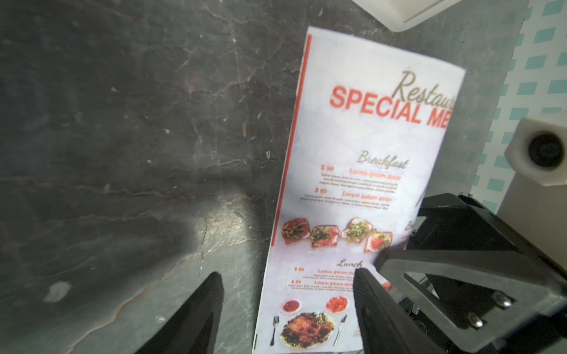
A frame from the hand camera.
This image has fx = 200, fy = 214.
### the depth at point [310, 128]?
10.8 cm

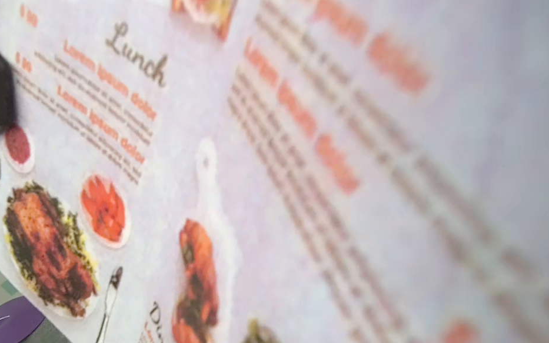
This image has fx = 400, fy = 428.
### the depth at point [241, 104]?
6.5 cm

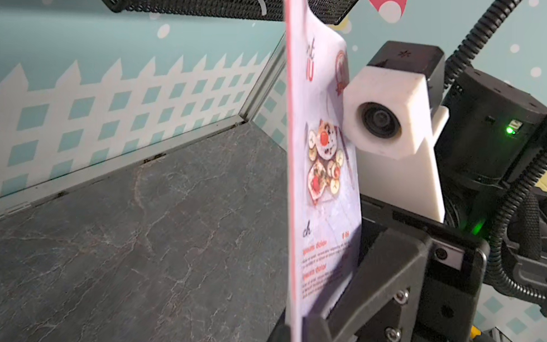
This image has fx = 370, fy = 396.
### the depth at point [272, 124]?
93.0 cm

